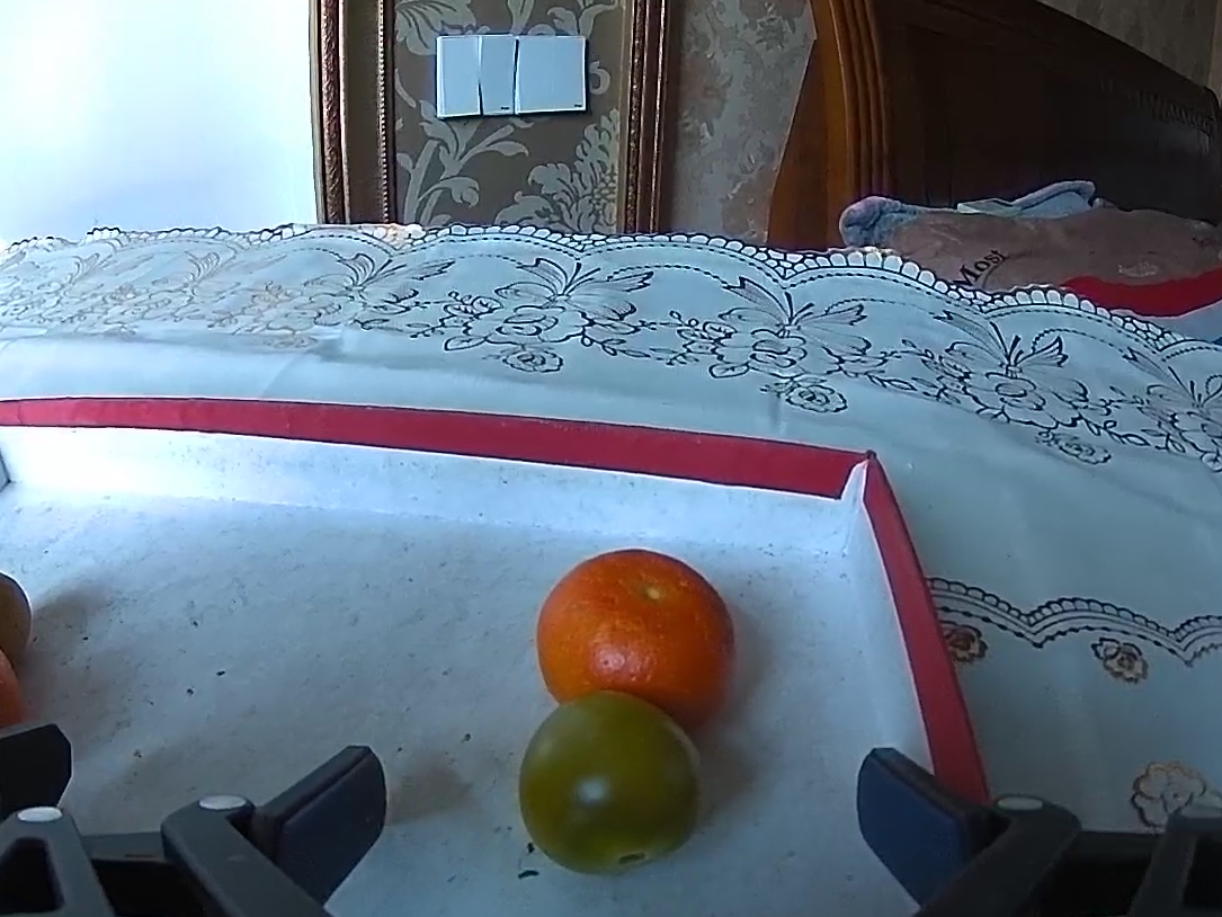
1. Report the point-to-point distance between the green fruit at <612, 793> and the tray at <255, 585>. Use mm. Roughly is fine.
134 millimetres
2. To grasp the green fruit at <612, 793>, what opening width is needed, in mm? Roughly is fine.
32 millimetres
3. Tell me how far into the scene the tray sits, measured from the camera. Use mm. Roughly is fine.
222 millimetres
